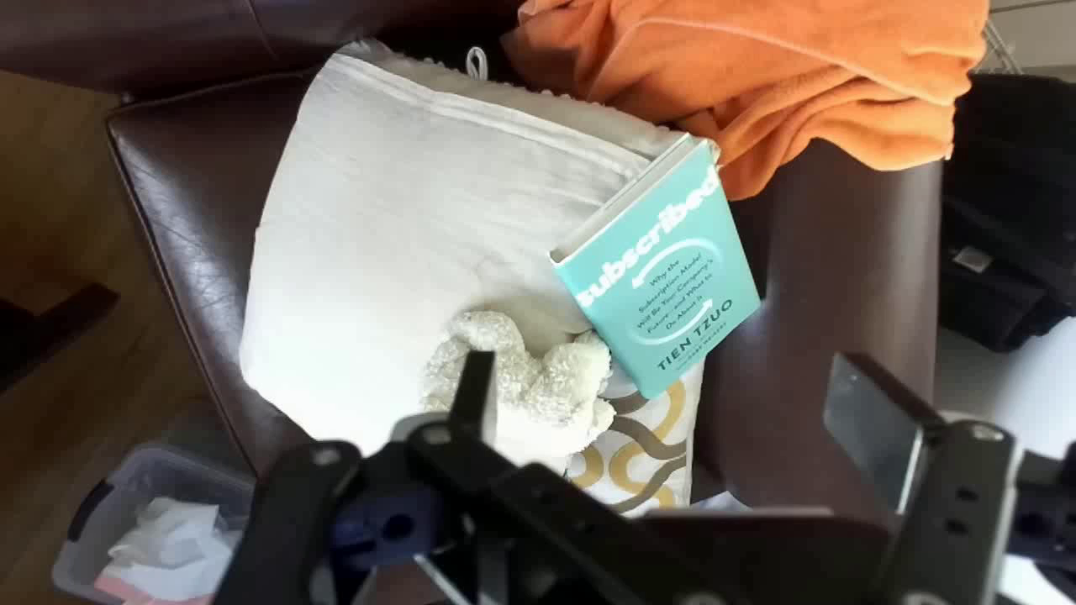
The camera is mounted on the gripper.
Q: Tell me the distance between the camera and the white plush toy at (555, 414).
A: Around 0.494 meters.
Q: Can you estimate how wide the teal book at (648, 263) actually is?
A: Around 0.159 meters.
